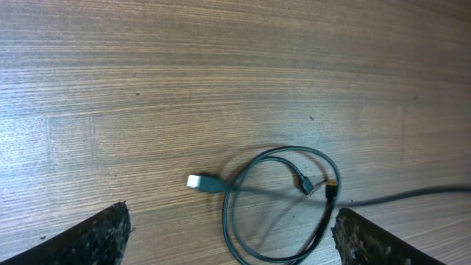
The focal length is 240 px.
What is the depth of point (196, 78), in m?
0.269
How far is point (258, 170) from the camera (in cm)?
29.7
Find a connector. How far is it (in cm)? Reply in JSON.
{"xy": [208, 184], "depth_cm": 27.4}
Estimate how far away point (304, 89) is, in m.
0.320
